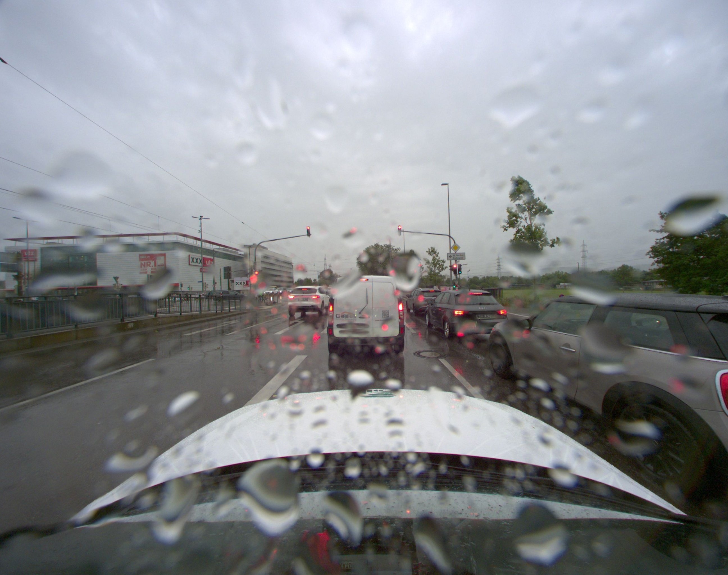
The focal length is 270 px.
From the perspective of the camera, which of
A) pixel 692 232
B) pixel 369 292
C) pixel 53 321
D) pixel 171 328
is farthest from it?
pixel 692 232

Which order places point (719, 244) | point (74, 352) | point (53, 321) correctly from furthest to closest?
point (719, 244) → point (53, 321) → point (74, 352)

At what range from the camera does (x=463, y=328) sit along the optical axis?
7255 millimetres

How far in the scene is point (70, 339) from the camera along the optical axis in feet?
24.7

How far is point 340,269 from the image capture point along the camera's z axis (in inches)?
233

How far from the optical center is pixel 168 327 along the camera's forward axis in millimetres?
10474

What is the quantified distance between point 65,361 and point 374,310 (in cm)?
858

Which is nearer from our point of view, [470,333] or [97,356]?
[470,333]

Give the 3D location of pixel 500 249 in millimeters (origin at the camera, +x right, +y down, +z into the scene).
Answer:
(10568, -2885, 21841)

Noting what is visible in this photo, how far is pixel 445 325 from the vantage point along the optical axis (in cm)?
797

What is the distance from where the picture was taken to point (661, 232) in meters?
31.1

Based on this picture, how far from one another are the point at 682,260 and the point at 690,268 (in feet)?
4.44

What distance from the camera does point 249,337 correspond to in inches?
891

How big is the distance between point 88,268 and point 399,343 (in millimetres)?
24615

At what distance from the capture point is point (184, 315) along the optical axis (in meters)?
12.3

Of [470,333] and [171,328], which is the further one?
[171,328]

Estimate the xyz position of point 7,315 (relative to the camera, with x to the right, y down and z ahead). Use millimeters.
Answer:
(-8439, 684, 6355)

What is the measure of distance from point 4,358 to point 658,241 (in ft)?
159

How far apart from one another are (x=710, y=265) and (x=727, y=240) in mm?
2945

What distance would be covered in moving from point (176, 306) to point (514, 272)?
2230cm

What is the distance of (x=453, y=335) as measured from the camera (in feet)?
24.3

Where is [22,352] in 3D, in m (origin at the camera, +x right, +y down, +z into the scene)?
(-7.92, 1.50, 6.21)
